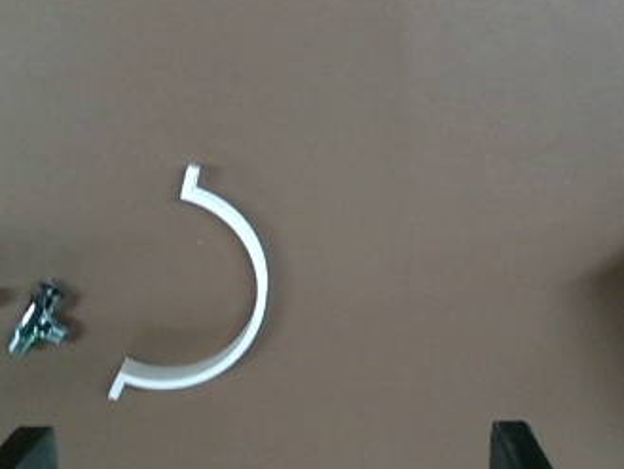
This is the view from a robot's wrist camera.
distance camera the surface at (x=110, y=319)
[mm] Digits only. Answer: 596
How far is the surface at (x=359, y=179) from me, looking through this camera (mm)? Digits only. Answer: 580
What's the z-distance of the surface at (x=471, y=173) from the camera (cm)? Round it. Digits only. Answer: 58
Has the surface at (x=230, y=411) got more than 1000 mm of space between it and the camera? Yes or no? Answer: no
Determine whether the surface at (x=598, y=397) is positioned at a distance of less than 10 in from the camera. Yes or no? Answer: no
